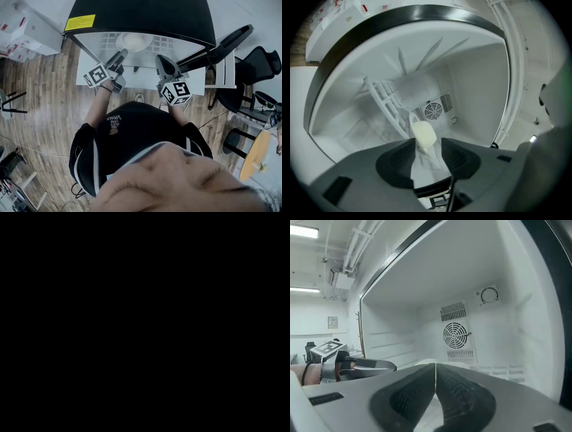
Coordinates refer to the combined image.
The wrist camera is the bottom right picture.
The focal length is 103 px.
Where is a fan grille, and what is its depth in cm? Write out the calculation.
Location: (456, 337)
Endpoints: (444, 328), (466, 342)
Apparent size = √((466 - 444)² + (342 - 328)²) = 26 px
Real size ≈ 7.9 cm
Distance from the camera = focal length · real size / apparent size = 103 · 7.9 / 26 = 31.3 cm
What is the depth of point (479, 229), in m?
0.102
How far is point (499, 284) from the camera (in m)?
0.235
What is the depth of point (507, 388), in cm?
5.6
